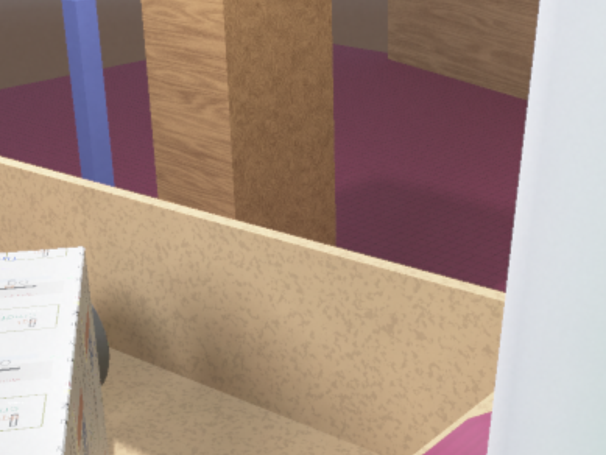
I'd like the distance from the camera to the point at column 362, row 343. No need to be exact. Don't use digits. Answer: Sixty centimetres
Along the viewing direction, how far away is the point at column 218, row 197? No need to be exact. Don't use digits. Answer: One hundred eighty-three centimetres
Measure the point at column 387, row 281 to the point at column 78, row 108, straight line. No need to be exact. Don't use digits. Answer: One hundred eighty-seven centimetres
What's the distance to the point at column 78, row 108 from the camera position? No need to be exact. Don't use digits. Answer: Two hundred thirty-four centimetres
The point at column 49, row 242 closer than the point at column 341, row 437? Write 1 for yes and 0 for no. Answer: 0
